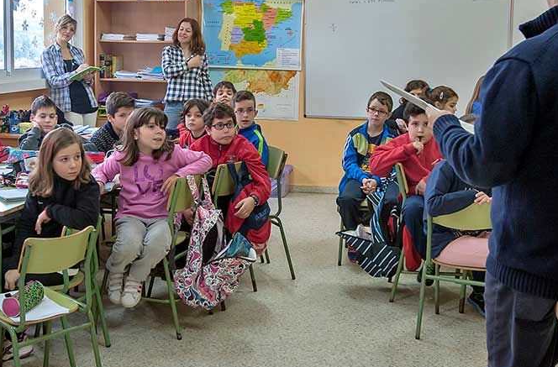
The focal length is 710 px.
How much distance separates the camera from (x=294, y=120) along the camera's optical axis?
22.2 ft

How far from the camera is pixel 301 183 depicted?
6.84 metres

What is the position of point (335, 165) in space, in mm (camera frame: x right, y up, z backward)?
(534, 169, -6747)

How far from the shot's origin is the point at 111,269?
343 centimetres

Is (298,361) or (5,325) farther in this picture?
(298,361)

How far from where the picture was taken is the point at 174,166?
11.8 ft

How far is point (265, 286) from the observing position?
4.14 meters

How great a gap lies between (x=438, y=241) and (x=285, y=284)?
3.60 ft

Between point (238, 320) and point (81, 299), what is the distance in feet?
2.59

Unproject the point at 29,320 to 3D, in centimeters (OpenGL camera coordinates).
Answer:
(-88, -48, -253)

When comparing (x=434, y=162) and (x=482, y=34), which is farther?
(x=482, y=34)

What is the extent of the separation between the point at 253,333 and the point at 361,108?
3.56 meters

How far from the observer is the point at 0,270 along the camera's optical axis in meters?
2.99

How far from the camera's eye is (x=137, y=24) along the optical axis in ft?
22.9

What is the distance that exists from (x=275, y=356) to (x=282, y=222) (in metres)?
2.47

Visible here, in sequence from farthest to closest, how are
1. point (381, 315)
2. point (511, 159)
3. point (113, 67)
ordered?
1. point (113, 67)
2. point (381, 315)
3. point (511, 159)

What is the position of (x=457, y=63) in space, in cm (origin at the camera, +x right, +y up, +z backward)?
(158, 106, -630)

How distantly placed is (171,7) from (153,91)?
84cm

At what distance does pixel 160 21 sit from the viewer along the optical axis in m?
6.92

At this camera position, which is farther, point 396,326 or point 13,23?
point 13,23

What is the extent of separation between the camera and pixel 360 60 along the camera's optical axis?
6.50 meters

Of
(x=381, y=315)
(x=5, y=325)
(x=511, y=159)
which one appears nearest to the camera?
(x=511, y=159)

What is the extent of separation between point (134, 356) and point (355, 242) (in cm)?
147
